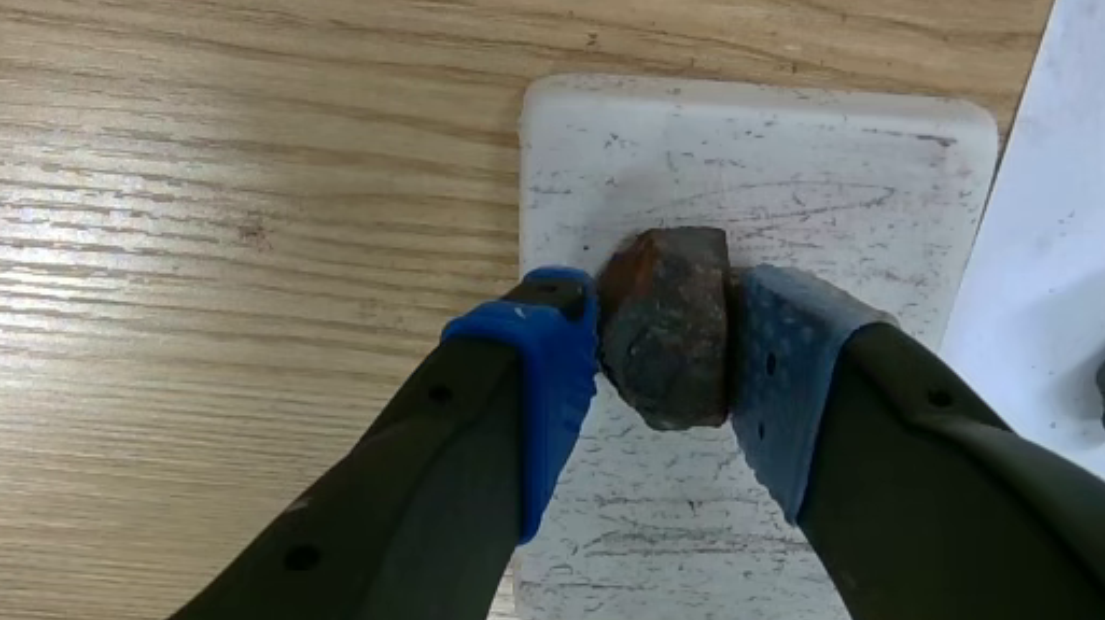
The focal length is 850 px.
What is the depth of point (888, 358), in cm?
10.5
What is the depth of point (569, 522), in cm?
13.9
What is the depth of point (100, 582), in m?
0.166
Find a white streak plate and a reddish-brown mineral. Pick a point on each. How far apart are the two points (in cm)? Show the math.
White streak plate: pixel (675, 528), depth ≈ 13.9 cm
Reddish-brown mineral: pixel (668, 328), depth ≈ 12.8 cm
Offset in the image plane ≈ 3.3 cm
Depth offset = 13.9 - 12.8 = 1.1 cm
Total distance = sqrt(offset in the image plane^2 + depth offset^2) = sqrt(3.3^2 + 1.1^2) = 3.5 cm
